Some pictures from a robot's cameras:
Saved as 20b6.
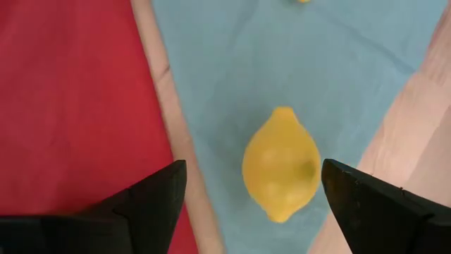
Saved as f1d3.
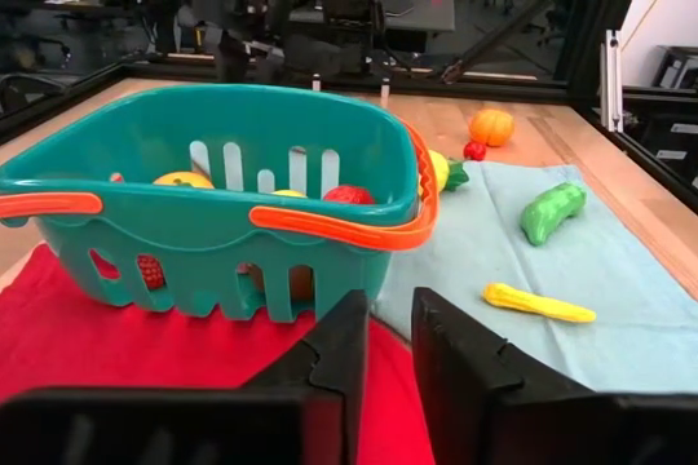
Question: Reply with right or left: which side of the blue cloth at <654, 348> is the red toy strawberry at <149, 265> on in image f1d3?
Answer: left

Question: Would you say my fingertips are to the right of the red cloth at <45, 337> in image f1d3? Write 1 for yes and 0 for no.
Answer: 1

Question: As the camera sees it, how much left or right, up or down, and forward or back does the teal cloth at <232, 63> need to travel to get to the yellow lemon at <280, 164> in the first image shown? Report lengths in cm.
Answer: right 2.3, down 5.9, back 2.7

